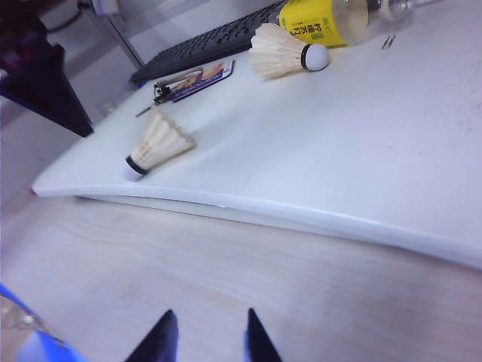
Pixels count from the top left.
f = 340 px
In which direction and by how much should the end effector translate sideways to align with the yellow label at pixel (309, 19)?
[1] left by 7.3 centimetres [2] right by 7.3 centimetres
2
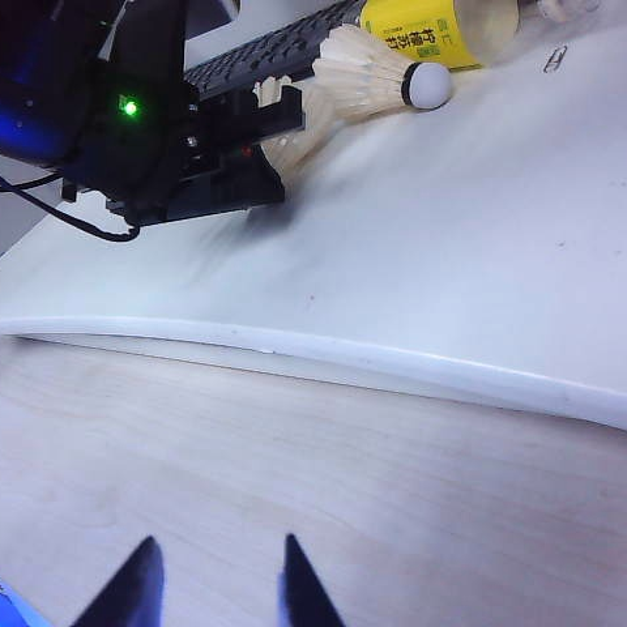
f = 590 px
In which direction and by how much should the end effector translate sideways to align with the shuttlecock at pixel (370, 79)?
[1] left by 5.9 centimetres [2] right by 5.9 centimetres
2
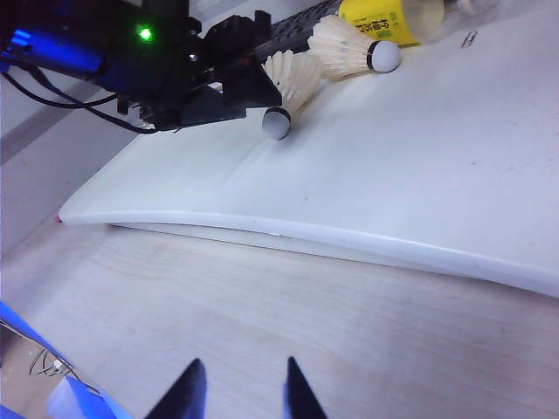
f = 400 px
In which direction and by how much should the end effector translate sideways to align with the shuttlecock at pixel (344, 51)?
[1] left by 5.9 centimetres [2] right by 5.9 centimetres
2
